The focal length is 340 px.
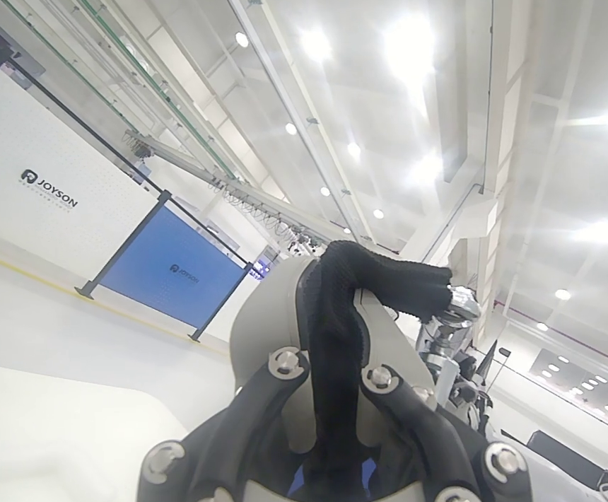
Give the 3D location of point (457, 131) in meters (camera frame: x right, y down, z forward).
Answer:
(1.758, -1.384, 3.883)

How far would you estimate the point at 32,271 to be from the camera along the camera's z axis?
275.8cm

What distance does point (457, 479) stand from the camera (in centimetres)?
5.9

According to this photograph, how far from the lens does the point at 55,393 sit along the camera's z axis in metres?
0.53

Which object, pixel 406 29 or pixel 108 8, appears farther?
pixel 108 8

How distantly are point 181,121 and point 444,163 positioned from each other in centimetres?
440.7

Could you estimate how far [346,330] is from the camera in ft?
0.37

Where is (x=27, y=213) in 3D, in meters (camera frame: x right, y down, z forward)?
(-2.041, -0.273, 2.648)

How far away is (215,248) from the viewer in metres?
3.75

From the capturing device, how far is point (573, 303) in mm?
4629

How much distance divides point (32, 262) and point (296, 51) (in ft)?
11.90

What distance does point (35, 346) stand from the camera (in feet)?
6.25

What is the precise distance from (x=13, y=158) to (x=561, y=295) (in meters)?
6.44

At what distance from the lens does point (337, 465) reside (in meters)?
0.10

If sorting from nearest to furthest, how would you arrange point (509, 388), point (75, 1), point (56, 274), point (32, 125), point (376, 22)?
point (32, 125)
point (56, 274)
point (376, 22)
point (75, 1)
point (509, 388)

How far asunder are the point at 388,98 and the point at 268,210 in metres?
2.90

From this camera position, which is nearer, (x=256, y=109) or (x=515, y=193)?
(x=515, y=193)

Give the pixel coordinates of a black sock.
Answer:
(394, 285)
